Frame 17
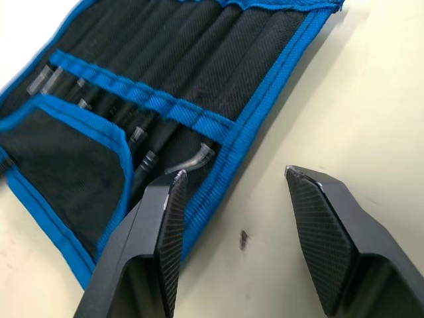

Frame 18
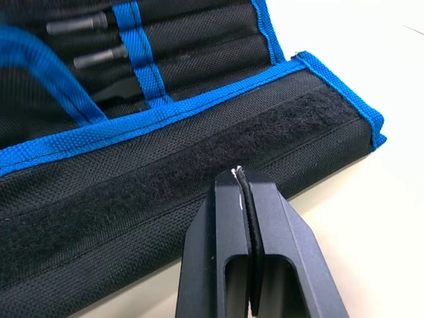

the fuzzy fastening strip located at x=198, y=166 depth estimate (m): 0.11
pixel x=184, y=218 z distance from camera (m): 0.09
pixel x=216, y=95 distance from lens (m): 0.13
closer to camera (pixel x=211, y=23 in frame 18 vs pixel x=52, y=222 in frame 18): pixel x=52, y=222 in frame 18
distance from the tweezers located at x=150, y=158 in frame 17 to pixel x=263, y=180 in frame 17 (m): 0.05
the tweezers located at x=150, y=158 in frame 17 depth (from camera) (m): 0.12
